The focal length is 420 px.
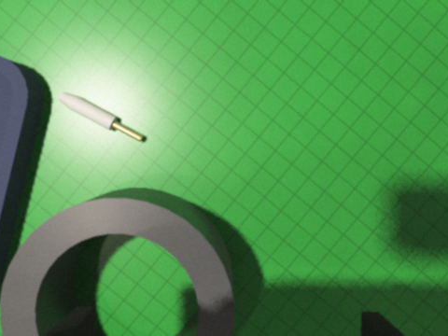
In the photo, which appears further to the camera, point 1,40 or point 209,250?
point 1,40

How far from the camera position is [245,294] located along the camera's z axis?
0.797ft

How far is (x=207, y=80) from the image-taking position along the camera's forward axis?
0.237 metres

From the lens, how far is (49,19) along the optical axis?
0.772 ft

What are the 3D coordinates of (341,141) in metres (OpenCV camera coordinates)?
(0.067, -0.015, 0.238)

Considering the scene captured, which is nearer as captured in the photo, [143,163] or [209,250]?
[209,250]

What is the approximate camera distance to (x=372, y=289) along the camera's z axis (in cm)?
24.2

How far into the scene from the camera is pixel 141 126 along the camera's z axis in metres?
0.238

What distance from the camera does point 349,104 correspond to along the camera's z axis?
0.237 meters

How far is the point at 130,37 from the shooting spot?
9.27 inches

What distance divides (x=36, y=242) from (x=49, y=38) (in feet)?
0.378

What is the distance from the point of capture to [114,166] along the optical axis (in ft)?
0.785

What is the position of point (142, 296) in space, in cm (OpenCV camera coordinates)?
(-4.7, 7.4, 24.3)

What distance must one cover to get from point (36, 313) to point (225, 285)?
0.089 m

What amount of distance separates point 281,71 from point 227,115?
1.54 inches
